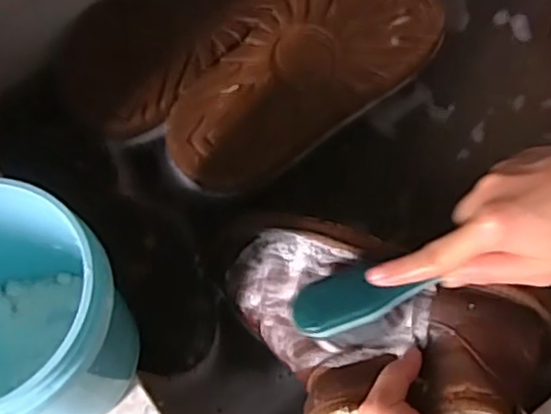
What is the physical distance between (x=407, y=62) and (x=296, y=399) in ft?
0.964

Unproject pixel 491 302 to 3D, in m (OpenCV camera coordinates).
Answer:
(0.133, 0.059, 0.404)

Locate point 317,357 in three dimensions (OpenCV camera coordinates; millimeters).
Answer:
(27, 96, 428)

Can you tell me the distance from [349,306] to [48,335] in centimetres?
18.8

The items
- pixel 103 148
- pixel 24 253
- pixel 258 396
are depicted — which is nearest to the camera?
pixel 24 253

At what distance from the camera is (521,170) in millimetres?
360

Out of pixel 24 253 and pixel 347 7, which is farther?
pixel 347 7

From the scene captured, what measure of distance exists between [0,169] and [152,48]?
17.5cm

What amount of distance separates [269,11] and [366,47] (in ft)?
0.307

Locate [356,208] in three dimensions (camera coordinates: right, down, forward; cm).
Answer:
(6.7, 0.2, 56.1)

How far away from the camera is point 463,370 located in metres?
0.373

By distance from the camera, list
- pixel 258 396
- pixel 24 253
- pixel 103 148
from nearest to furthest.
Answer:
pixel 24 253 → pixel 258 396 → pixel 103 148

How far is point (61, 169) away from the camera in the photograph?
56.2cm

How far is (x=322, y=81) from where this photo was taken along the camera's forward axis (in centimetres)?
58.0

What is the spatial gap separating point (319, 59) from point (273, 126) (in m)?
0.069

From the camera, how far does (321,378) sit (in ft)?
1.360

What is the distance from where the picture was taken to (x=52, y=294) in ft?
1.485

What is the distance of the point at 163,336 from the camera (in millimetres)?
487

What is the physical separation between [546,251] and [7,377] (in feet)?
1.025

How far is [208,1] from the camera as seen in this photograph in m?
0.658

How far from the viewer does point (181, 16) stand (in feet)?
2.133

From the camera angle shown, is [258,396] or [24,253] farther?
[258,396]
